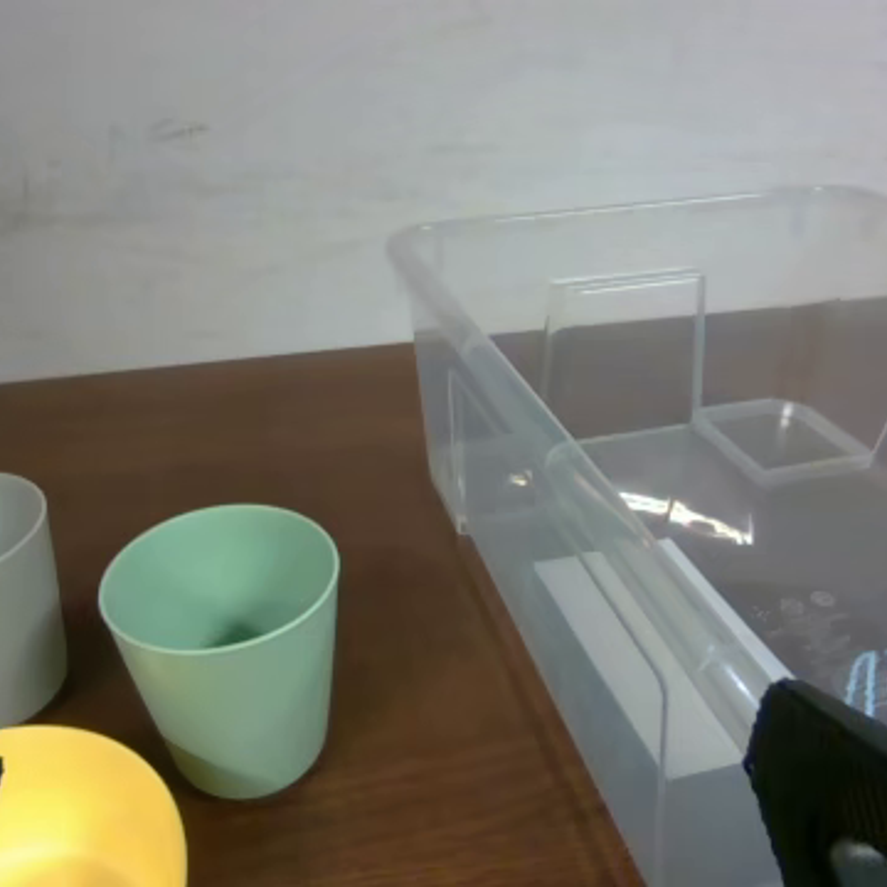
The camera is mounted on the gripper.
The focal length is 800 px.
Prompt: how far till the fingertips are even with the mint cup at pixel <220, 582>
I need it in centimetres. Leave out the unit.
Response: 18.2

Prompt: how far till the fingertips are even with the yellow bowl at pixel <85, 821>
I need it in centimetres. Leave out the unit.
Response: 10.8

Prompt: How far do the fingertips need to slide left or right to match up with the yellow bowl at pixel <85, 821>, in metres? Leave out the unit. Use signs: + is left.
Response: 0.095

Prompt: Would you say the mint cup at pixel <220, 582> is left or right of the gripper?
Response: left

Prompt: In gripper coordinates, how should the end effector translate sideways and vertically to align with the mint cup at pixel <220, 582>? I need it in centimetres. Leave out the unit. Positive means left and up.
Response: [6.1, -11.0]

